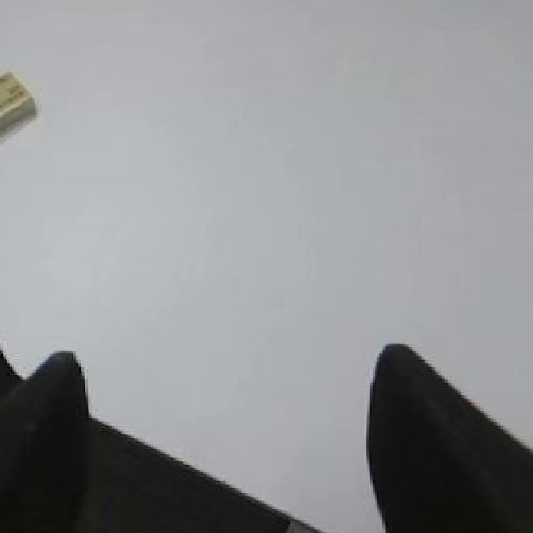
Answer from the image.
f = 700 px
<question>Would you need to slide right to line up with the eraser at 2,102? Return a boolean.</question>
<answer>False</answer>
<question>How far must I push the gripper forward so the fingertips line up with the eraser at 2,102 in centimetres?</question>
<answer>26.8 cm</answer>
